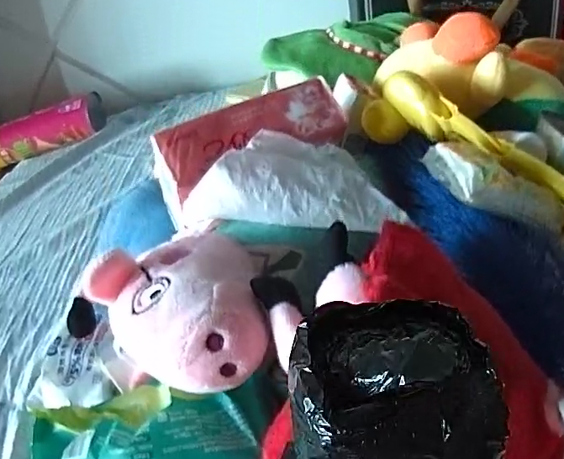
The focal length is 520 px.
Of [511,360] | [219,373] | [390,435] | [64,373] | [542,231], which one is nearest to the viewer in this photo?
[390,435]

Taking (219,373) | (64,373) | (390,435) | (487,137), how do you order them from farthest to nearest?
(64,373)
(487,137)
(219,373)
(390,435)

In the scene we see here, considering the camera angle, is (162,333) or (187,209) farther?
(187,209)

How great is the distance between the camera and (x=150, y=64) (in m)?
0.759

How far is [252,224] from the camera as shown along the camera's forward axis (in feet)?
0.928

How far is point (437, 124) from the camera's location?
1.019 feet

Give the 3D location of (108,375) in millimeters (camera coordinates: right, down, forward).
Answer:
(-112, 86, 305)

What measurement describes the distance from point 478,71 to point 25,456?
41.5 centimetres

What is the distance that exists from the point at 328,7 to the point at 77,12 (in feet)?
1.225

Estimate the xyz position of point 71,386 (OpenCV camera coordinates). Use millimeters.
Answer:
(-148, 99, 324)

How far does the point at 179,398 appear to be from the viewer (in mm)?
253

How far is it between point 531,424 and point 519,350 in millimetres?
29

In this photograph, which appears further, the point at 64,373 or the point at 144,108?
the point at 144,108

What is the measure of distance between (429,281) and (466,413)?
0.107 meters

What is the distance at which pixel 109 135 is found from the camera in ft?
2.299

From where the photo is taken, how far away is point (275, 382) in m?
0.266

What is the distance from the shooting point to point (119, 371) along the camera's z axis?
0.994ft

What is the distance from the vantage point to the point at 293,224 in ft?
0.926

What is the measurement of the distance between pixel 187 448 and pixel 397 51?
31.0 cm

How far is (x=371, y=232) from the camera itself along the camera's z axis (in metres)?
0.282

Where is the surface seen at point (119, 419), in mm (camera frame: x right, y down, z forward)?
(-92, 97, 259)

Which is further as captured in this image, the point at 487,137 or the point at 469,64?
the point at 469,64

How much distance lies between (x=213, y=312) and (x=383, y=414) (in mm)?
153
